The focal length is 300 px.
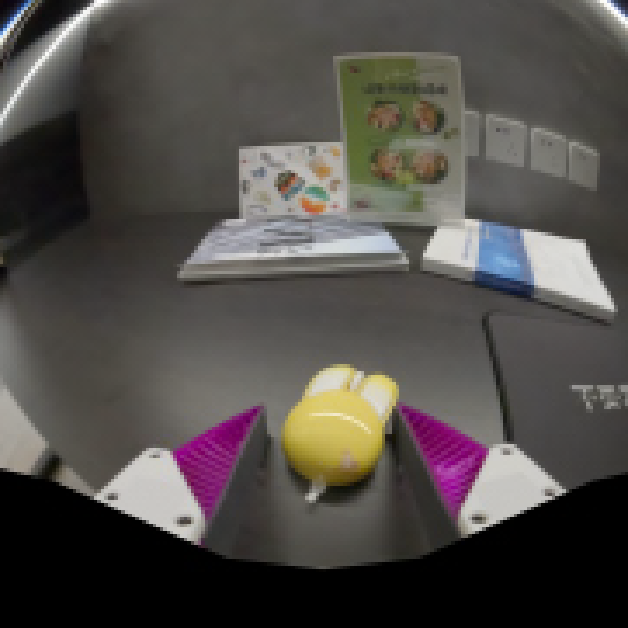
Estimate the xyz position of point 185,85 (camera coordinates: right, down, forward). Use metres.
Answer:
(-0.307, -0.524, 0.504)

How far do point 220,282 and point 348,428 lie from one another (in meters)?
0.287

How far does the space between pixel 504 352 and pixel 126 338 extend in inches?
14.96

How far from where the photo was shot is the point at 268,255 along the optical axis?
406 mm

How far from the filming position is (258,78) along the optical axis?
1.554 ft

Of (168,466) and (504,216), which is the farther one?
(504,216)

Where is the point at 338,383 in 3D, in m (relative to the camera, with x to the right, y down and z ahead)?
(0.014, 0.042, 0.178)

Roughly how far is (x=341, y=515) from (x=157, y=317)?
276 mm

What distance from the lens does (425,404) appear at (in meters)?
0.209

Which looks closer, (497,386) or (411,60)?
(497,386)

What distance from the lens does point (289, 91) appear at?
1.581 feet

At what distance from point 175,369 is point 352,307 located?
187 millimetres

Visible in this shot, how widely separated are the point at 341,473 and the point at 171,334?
0.740ft

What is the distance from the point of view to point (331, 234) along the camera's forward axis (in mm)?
467

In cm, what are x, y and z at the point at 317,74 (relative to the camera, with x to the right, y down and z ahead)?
(0.3, -45.8, 45.0)

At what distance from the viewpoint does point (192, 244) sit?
491mm

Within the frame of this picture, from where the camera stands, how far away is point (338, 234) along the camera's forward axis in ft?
1.531

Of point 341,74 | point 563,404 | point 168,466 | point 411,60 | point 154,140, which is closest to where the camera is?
point 168,466

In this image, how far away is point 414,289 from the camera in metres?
0.345

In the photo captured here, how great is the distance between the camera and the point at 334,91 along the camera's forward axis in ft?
1.524

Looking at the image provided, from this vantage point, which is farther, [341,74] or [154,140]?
[154,140]

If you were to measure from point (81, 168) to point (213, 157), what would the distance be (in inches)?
22.71

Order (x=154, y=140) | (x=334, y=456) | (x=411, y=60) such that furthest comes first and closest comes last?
1. (x=154, y=140)
2. (x=411, y=60)
3. (x=334, y=456)
